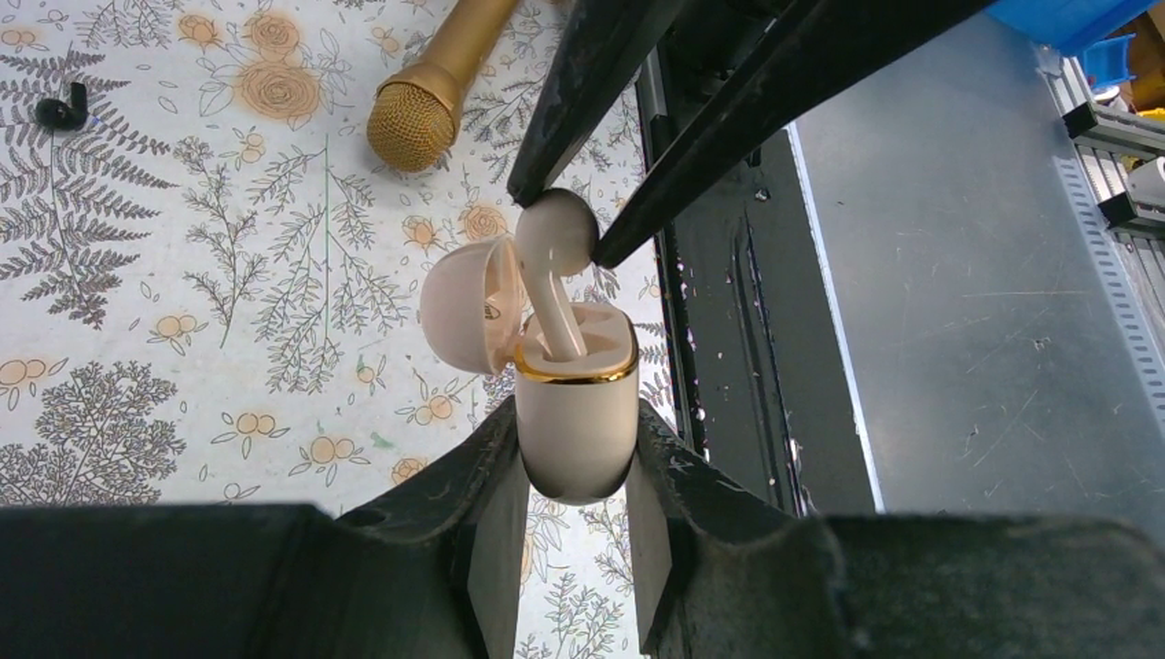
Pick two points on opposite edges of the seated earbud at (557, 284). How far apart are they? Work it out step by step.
Physical size ~ 2.9 cm
Edge pixels: (557, 188), (557, 360)
Size in the image = 360 - 188 = 172 px
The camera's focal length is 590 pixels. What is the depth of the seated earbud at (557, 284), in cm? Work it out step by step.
Depth = focal length * physical size / size in the image = 590 * 2.9 / 172 = 9.9 cm
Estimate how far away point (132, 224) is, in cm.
29.2
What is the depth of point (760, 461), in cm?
36.9
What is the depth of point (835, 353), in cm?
41.5
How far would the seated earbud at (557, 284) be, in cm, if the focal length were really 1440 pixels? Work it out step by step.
Depth = focal length * physical size / size in the image = 1440 * 2.9 / 172 = 24.3 cm
